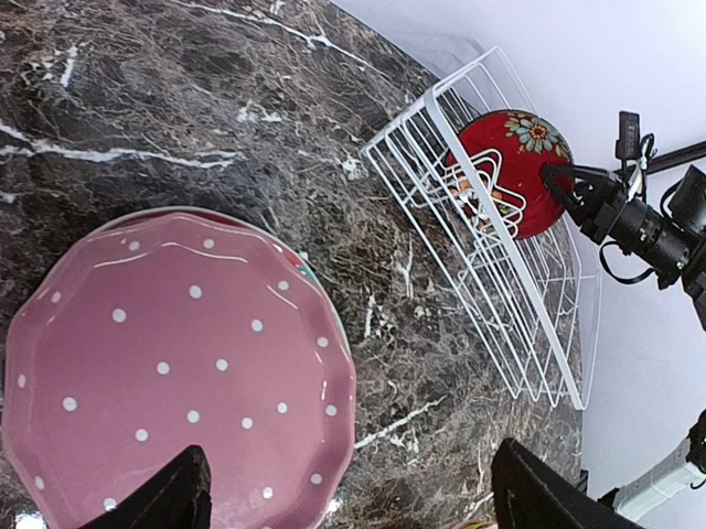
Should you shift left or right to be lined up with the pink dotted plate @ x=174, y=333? Should be left.
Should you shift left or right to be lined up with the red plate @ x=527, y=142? Should be right.
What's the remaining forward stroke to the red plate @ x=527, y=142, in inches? 13.3 inches.
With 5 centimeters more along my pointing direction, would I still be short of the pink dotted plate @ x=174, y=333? yep
